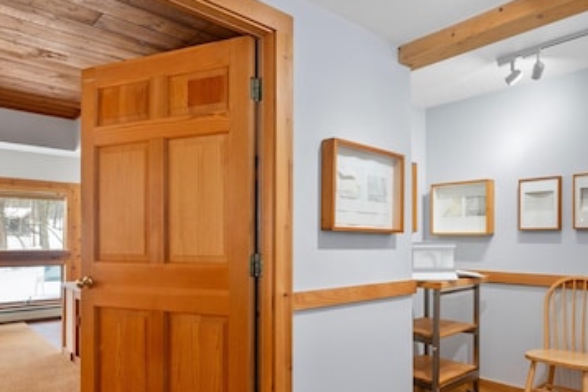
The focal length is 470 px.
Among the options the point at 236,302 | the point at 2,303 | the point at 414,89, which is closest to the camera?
the point at 236,302

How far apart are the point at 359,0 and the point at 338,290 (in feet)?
4.56

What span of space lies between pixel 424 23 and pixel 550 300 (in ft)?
6.76

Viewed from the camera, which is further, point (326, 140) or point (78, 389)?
point (78, 389)

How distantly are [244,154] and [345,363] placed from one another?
3.74 ft

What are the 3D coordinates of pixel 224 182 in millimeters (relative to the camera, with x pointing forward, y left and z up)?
(2245, 303, 58)

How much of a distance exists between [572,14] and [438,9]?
0.61 metres

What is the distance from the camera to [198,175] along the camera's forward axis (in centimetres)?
233

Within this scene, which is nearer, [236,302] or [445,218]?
[236,302]

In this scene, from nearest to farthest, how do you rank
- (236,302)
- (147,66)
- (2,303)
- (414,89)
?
(236,302) → (147,66) → (414,89) → (2,303)

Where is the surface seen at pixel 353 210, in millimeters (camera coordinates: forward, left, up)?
(2367, -311, -74)

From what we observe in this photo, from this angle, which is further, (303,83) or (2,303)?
(2,303)

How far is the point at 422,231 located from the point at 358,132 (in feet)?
6.11

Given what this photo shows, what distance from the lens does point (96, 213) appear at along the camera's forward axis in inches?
104

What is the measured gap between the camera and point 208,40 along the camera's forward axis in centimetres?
307

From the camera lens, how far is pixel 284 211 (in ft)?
6.93

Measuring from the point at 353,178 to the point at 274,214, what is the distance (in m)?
0.51

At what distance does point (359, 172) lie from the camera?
241 cm

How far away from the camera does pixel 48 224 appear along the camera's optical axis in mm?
7585

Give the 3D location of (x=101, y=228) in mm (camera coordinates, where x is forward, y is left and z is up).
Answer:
(2625, 984, -178)

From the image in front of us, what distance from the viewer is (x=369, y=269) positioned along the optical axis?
247cm

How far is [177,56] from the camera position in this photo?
2468 millimetres

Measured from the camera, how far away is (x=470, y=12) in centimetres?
228
